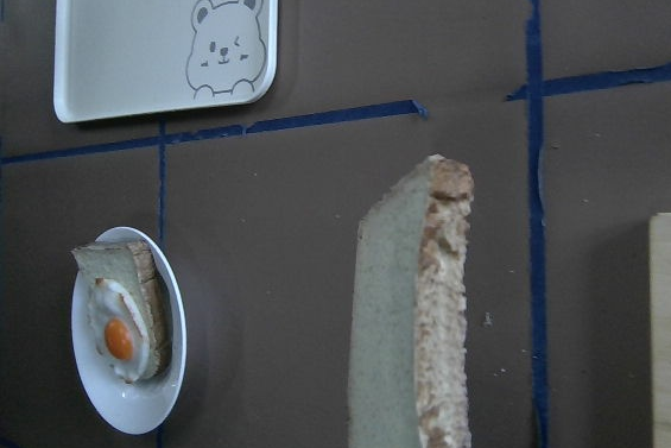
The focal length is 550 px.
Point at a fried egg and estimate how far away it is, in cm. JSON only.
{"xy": [116, 322], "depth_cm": 53.5}
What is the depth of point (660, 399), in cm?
30.0
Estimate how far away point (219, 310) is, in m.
0.512
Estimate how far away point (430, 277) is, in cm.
13.3
